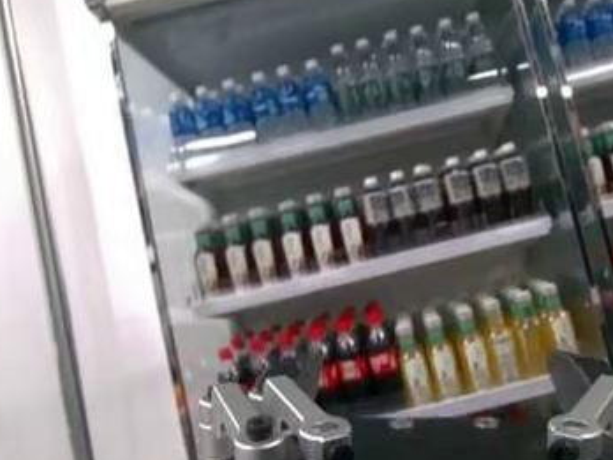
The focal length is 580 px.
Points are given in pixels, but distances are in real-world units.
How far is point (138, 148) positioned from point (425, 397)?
2.814 feet

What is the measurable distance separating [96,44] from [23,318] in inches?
39.15

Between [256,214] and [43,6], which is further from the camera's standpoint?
[43,6]

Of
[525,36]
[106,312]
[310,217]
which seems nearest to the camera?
[525,36]

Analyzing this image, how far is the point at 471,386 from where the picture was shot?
1332 millimetres

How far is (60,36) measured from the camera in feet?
7.388

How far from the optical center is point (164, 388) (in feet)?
6.810

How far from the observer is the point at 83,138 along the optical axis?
86.83 inches

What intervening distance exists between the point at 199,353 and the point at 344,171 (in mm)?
608

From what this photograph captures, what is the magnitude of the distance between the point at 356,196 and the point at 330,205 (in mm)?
71

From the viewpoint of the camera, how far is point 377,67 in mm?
1418

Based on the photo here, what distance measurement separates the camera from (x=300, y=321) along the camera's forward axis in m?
1.682

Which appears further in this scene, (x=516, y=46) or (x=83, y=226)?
(x=83, y=226)

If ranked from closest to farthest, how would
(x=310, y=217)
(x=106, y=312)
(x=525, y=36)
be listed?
(x=525, y=36)
(x=310, y=217)
(x=106, y=312)

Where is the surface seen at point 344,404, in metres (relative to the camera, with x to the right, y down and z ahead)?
(0.094, 0.415, 1.391)

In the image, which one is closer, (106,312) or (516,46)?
(516,46)

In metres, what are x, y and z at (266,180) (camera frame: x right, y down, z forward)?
(-0.101, -0.135, 1.622)

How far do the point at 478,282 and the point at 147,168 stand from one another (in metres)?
0.941

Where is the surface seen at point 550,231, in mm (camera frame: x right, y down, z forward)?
(595, 5, 1346)

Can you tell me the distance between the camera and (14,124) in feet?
7.319

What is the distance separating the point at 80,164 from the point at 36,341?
2.039 ft

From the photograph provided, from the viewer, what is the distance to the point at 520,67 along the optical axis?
1.288m

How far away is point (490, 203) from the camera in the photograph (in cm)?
139.4
